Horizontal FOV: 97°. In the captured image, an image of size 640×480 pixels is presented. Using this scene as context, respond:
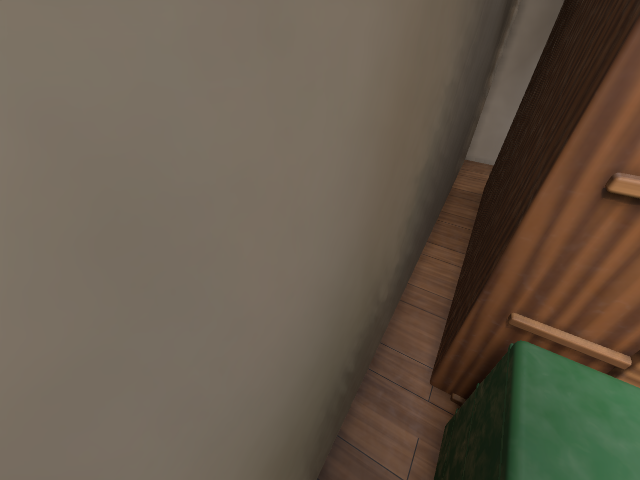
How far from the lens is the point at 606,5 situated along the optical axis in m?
0.561

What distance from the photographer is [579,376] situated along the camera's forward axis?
0.541m

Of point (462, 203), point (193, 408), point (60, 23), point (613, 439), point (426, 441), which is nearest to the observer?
point (60, 23)

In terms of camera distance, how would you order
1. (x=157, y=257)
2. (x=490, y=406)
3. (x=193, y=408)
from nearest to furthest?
1. (x=157, y=257)
2. (x=193, y=408)
3. (x=490, y=406)

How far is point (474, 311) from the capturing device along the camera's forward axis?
0.764m

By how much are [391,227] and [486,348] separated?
55.6cm

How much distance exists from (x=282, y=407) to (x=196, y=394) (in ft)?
0.610

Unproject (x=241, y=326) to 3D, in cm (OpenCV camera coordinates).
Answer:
(-5.2, 5.8, 18.7)

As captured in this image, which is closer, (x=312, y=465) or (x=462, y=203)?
(x=312, y=465)

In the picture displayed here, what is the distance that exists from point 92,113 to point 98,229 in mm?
35

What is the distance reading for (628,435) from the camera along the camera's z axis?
467 mm

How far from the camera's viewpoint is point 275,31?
12.9 cm

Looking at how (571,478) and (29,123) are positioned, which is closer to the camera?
(29,123)

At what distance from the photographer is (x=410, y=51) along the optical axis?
0.979 feet

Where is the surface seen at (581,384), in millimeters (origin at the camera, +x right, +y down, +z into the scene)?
(494, 273, 530)

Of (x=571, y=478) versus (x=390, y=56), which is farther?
(x=571, y=478)

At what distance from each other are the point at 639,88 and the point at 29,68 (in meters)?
0.644

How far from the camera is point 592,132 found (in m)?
0.449

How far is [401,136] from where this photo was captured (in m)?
0.381

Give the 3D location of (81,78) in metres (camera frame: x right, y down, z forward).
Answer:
(-0.064, -0.043, 0.075)

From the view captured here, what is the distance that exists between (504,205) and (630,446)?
0.617m

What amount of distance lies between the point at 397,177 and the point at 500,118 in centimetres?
250.9

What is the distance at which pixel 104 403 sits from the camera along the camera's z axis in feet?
0.378
